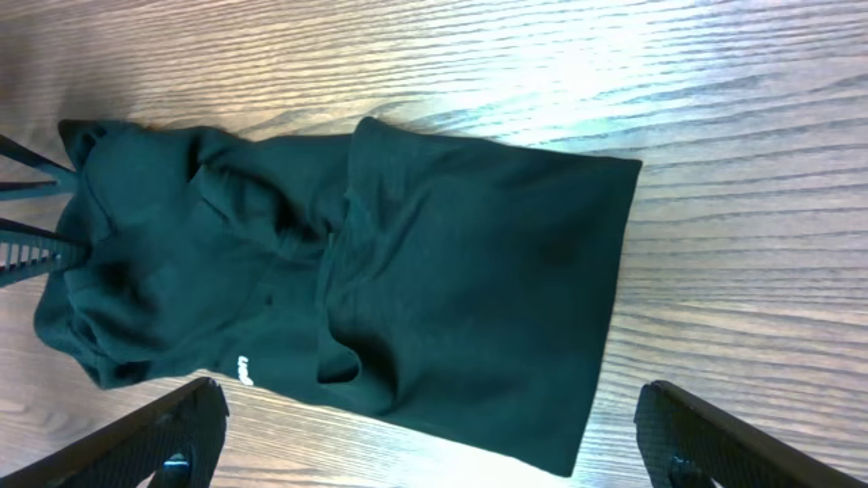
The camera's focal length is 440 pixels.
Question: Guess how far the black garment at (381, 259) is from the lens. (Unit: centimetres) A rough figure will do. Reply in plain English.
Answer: Judging by eye, the black garment at (381, 259) is 27 cm from the camera.

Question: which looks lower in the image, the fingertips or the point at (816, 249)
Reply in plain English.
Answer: In the image, the fingertips appear lower than the point at (816, 249).

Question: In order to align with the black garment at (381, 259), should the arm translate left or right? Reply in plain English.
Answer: The black garment at (381, 259) is positioned to the gripper's left.

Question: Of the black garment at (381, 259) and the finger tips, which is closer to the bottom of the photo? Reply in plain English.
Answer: The finger tips are closer to the bottom edge than the black garment at (381, 259).

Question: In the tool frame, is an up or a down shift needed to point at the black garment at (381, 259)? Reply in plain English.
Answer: To aim directly at the black garment at (381, 259), the end effector must shift, in its own frame, down.

